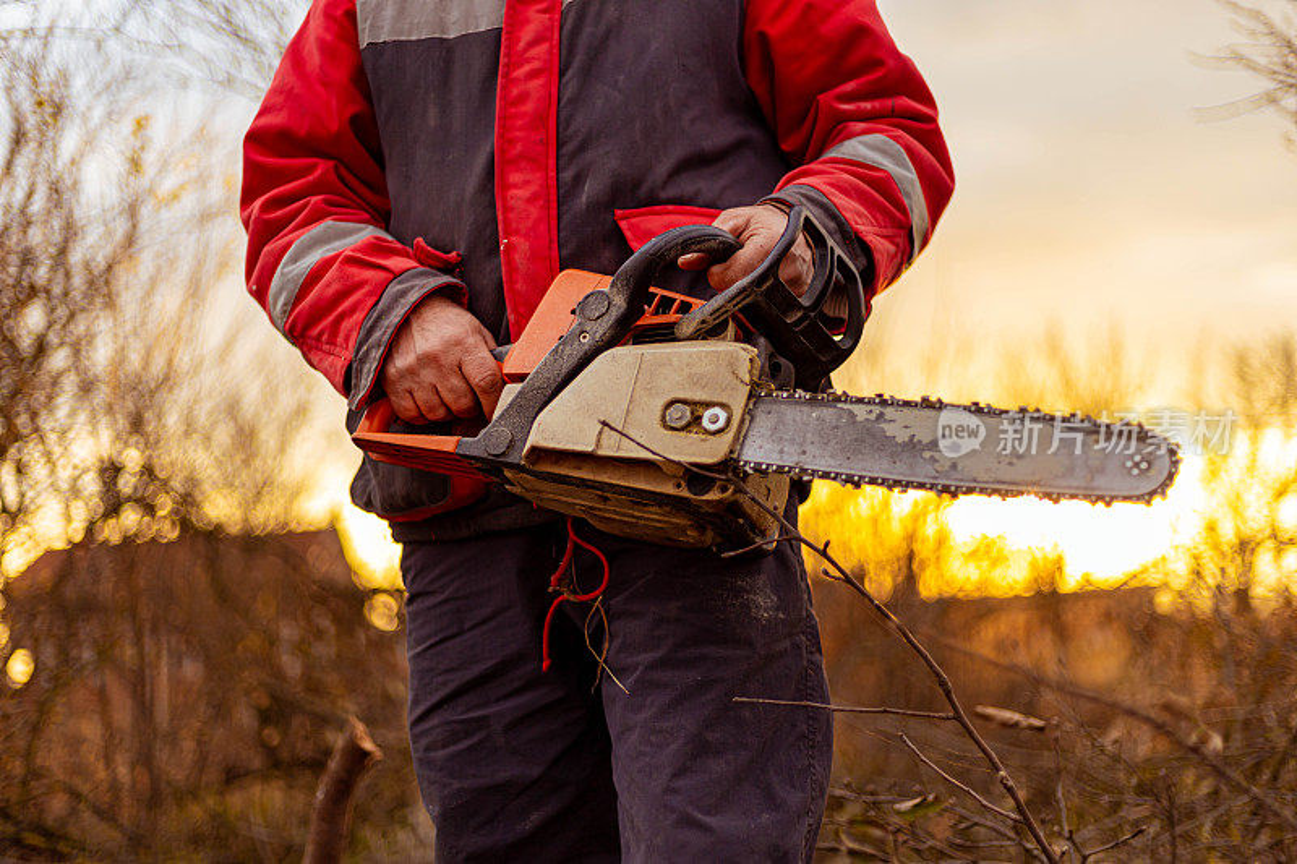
Out of the chainsaw guide bar and the red cord, which is closer in? the chainsaw guide bar
How far does the chainsaw guide bar seen at (955, 449) sit from the chainsaw top handle seen at (592, 336), in m? Roughly is fine. 0.3 m
The chainsaw width, in m? Roughly is fine. 0.3 m
Which one is physically bigger: the chainsaw top handle seen at (592, 336), or the chainsaw guide bar? the chainsaw guide bar
